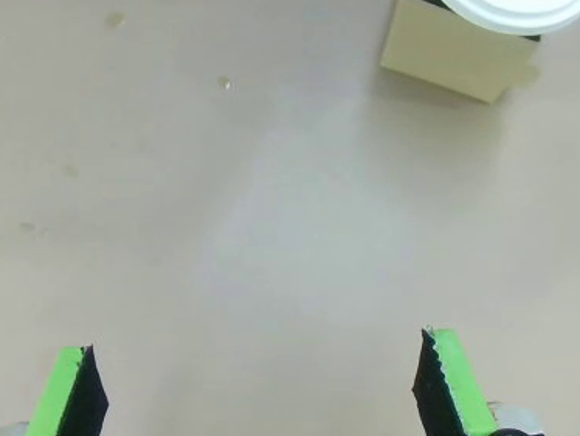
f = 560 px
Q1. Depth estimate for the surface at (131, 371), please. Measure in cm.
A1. I'd say 34 cm.

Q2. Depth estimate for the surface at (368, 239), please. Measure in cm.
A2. I'd say 35 cm.

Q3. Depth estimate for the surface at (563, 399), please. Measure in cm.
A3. I'd say 33 cm.

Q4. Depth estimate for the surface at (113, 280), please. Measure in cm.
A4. I'd say 35 cm.

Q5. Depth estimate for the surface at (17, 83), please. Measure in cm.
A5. I'd say 37 cm.

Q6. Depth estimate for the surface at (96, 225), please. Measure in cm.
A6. I'd say 35 cm.

